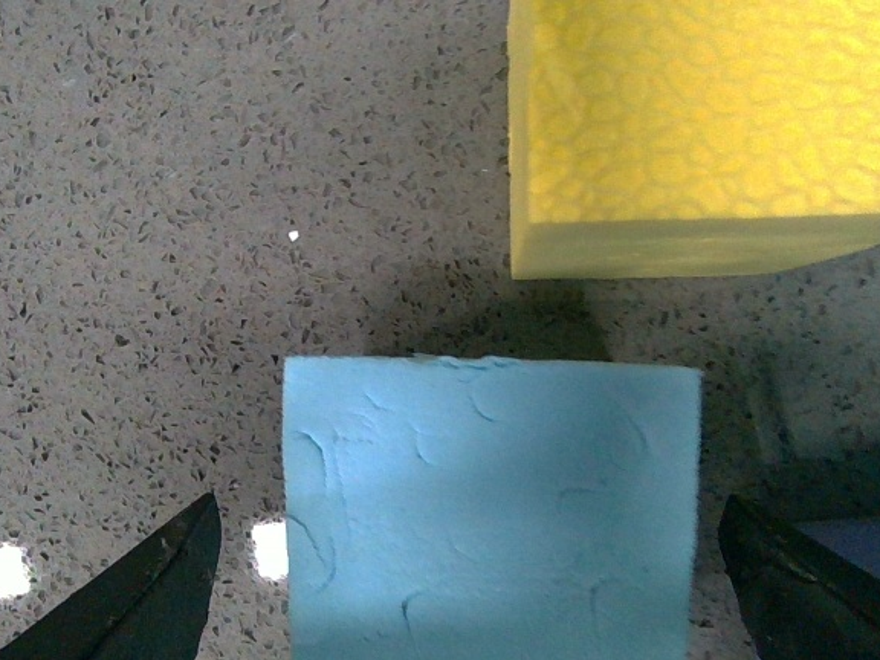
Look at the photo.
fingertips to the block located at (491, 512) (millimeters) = 18
